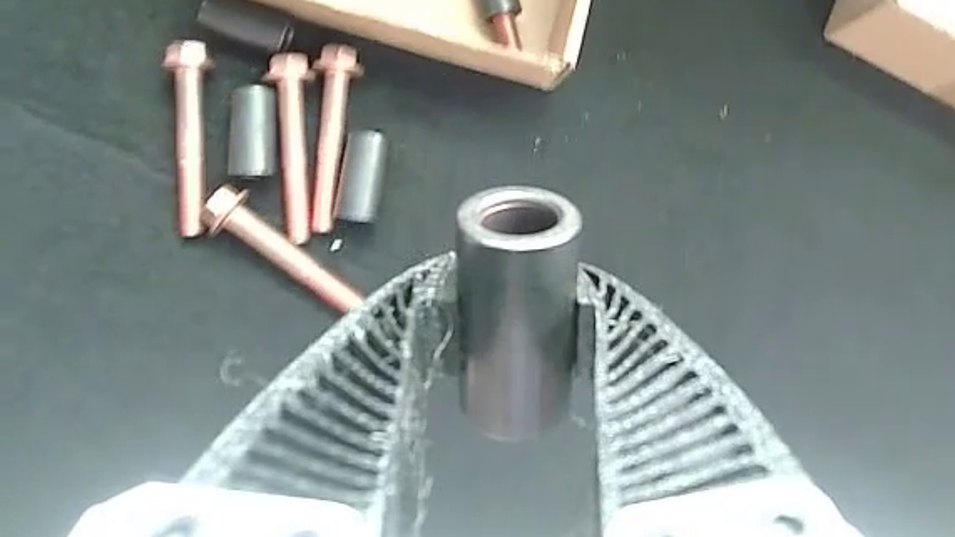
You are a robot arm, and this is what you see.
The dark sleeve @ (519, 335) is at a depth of 4.6 inches.
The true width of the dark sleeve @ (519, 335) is 0.7 inches.
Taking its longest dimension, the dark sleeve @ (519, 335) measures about 1.6 inches.
